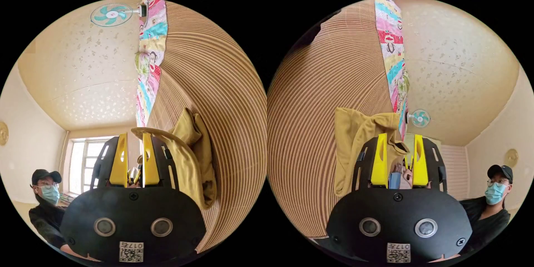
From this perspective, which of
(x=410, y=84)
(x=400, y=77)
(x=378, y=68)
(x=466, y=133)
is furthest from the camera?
(x=466, y=133)

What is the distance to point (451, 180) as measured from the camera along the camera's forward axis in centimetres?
215.4

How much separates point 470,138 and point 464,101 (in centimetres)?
173.8

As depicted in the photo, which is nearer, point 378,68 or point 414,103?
point 378,68

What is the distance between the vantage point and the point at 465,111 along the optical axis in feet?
4.509

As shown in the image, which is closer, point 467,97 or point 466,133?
point 467,97

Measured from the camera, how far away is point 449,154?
255.7cm

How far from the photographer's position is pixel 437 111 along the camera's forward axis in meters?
1.594

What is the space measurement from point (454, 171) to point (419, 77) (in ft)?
9.797

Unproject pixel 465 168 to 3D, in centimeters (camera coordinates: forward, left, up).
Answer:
(223.9, -244.5, -122.5)

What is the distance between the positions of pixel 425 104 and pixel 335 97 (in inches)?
62.85

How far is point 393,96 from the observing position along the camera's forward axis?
72.7 cm

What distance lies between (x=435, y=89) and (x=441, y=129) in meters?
1.263

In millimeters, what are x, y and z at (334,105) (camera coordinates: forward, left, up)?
(171, 203, 94)

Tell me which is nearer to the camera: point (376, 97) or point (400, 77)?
point (376, 97)

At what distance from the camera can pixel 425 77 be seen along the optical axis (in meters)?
0.997

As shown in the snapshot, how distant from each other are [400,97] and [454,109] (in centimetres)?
126.0

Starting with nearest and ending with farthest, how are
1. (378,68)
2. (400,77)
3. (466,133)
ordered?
(378,68) → (400,77) → (466,133)

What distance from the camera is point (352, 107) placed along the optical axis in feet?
0.823

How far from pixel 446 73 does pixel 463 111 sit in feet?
3.202

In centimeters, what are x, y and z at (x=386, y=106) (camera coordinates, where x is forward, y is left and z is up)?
(58.9, 11.9, 23.9)

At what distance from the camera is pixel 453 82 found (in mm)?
941

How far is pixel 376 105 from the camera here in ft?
1.439
